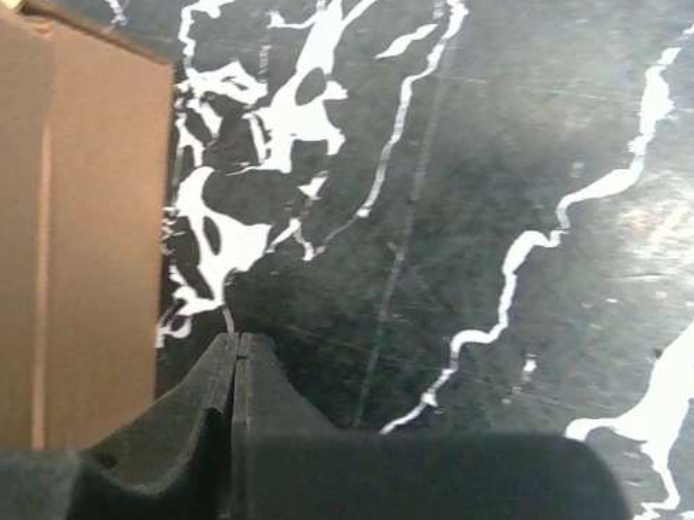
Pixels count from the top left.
**How far does point x=689, y=306 lie from the point of view of this shot (centimetres)?**
Roughly 12.6 centimeters

**I want to know how far point x=67, y=104 is from the camera. (Unit: centimetres)**
Roughly 10.9 centimeters

**distance from camera to point x=561, y=229 (centimetres)?**
Roughly 13.1 centimeters

**Tell me how far into the scene point x=332, y=219 sits, measured from the camera. (Unit: centimetres)**
Roughly 14.3 centimeters

**How far does point x=689, y=306 sit from point x=67, y=104 (centimetres)?**
Roughly 12.4 centimeters

**Work out how far point x=630, y=209 is from the camera's viewpoint. (Unit: centimetres)**
Roughly 12.7 centimeters

